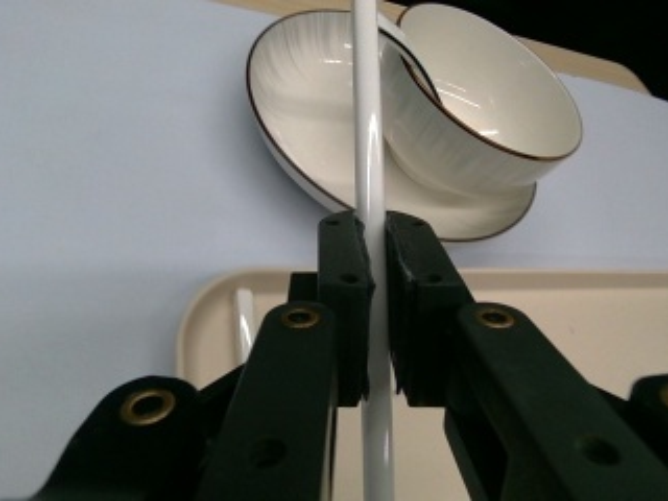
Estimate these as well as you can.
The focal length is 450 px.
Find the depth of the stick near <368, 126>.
Looks like 4.5 inches.
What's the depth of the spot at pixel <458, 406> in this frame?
It's 3.1 inches away.
